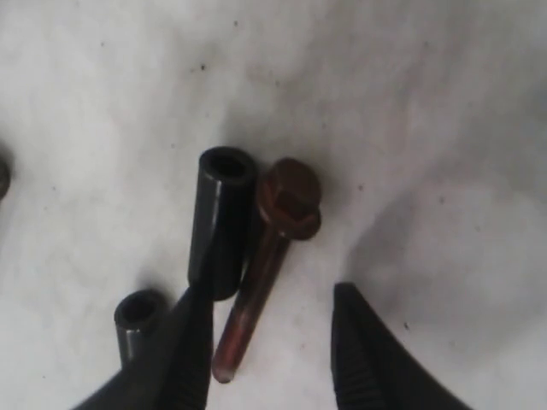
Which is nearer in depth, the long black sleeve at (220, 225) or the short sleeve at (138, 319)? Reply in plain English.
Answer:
Checking the long black sleeve at (220, 225) against the short sleeve at (138, 319), the one with less depth is the long black sleeve.
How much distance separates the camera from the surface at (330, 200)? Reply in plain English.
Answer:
From where the picture was taken, the surface at (330, 200) is about 11.0 centimeters away.
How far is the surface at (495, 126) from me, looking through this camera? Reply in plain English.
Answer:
Measured from the camera, the surface at (495, 126) is 9.3 centimeters away.
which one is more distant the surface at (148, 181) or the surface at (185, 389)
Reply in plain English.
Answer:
Ranking the surface at (148, 181) and the surface at (185, 389) by depth, the farther comes out as the surface at (148, 181).
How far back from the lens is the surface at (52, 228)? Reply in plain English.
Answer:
In this image, the depth of the surface at (52, 228) is roughly 13.5 centimeters.
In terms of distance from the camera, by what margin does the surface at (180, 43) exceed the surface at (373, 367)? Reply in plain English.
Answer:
The range offset of the surface at (180, 43) beyond the surface at (373, 367) is 3.3 centimeters.
